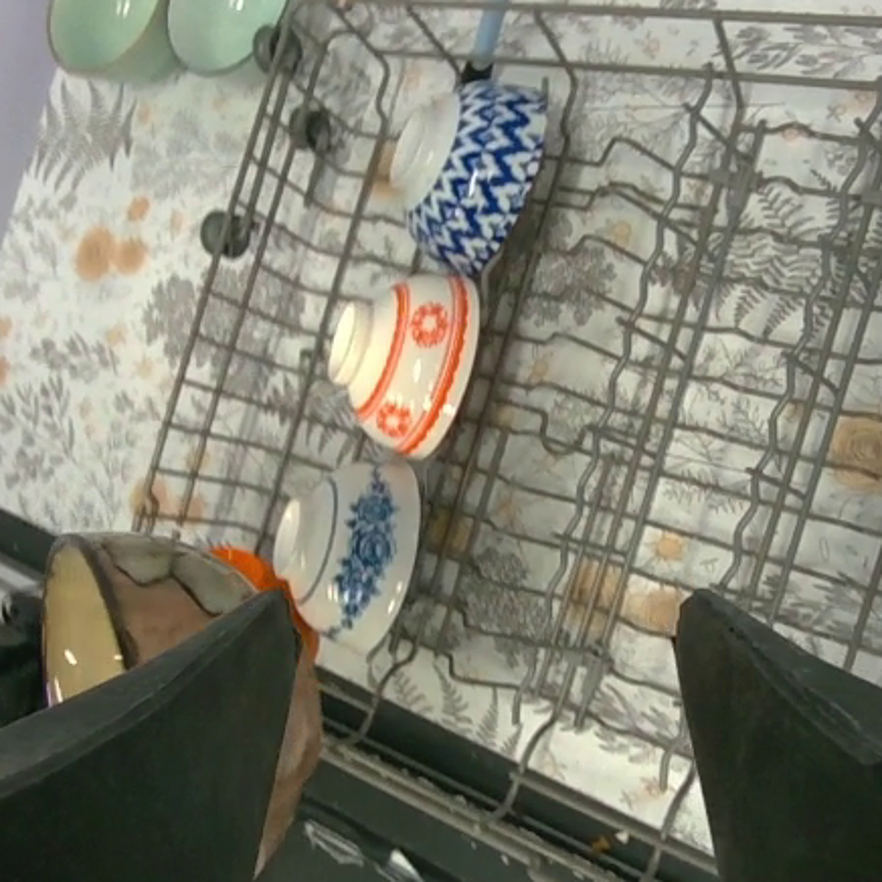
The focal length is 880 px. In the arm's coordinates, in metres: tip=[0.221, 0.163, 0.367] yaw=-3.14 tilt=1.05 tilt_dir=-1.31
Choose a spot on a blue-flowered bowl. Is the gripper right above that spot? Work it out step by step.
Blue-flowered bowl: at (344, 547)
Spot straight below the gripper: (761, 601)
Gap right in the image: about -0.204 m
Gap up in the image: about 0.030 m
Image right, in the arm's axes = (cos(yaw), sin(yaw)) = (cos(-3.14), sin(-3.14)) = (-1.000, -0.002)
Image up, in the arm's axes = (-sin(yaw), cos(yaw)) = (0.002, -1.000)
Move = gap right * image right + gap up * image up = -0.204 * (-1.000, -0.002) + 0.030 * (0.002, -1.000) = (0.204, -0.030) m
Target = tip + move = (0.221, 0.163) + (0.204, -0.030) = (0.425, 0.133) m
Length of the move = sqrt(0.204^2 + (-0.030)^2) = 0.206 m
Lined up (within 0.02 m)? 0.206 >= 0.02, so no
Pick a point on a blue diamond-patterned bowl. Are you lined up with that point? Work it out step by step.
Blue diamond-patterned bowl: at (470, 142)
Spot straight below the gripper: (761, 601)
Gap right in the image: about -0.128 m
Gap up in the image: about 0.245 m
Image right, in the arm's axes = (cos(yaw), sin(yaw)) = (cos(-3.14), sin(-3.14)) = (-1.000, -0.002)
Image up, in the arm's axes = (-sin(yaw), cos(yaw)) = (0.002, -1.000)
Move = gap right * image right + gap up * image up = -0.128 * (-1.000, -0.002) + 0.245 * (0.002, -1.000) = (0.128, -0.245) m
Target = tip + move = (0.221, 0.163) + (0.128, -0.245) = (0.349, -0.082) m
Length of the move = sqrt(0.128^2 + (-0.245)^2) = 0.276 m
Lined up (within 0.02 m)? 0.276 >= 0.02, so no
